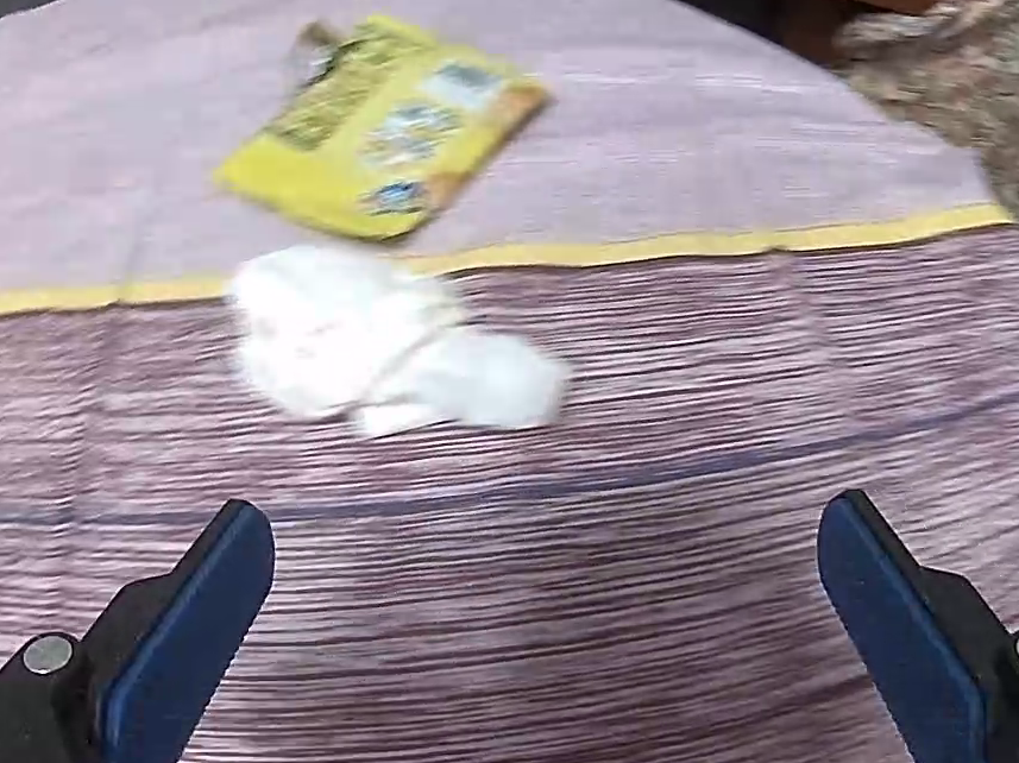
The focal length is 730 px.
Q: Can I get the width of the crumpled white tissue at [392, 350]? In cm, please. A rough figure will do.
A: 5
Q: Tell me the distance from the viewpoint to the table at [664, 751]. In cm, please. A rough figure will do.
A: 15
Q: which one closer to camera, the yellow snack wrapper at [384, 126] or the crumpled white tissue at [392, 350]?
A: crumpled white tissue
